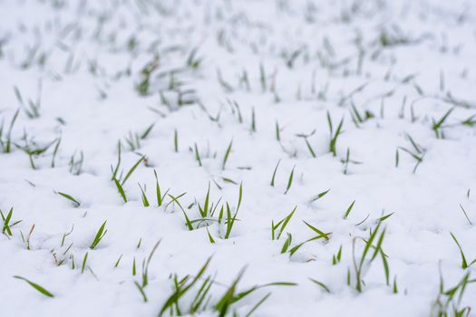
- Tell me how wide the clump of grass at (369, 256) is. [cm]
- 4.4 centimeters
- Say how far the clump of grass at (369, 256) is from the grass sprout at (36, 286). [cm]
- 37.9 centimeters
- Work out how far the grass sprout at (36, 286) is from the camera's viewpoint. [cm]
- 59.5 centimeters
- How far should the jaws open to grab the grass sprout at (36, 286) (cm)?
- 0.5 centimeters
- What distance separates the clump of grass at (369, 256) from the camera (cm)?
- 64.4 centimeters
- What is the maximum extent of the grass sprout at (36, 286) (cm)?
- 4.8 centimeters
